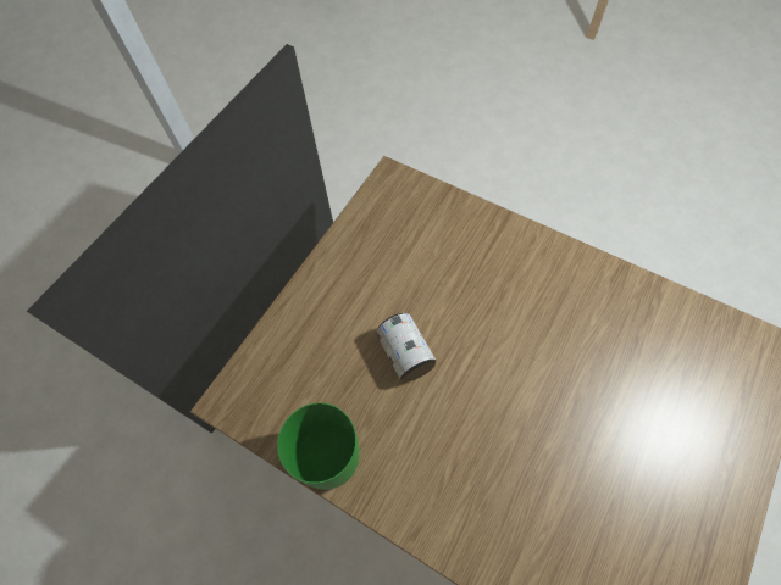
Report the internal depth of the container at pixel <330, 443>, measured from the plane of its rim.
approximately 0.123 m
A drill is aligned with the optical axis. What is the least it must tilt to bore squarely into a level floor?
approximately 27°
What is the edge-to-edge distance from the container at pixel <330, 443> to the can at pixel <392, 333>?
approximately 0.124 m
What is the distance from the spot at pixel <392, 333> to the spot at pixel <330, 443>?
approximately 0.224 m
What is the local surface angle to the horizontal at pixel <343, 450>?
approximately 0°
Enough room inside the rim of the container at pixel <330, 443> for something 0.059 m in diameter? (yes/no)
yes
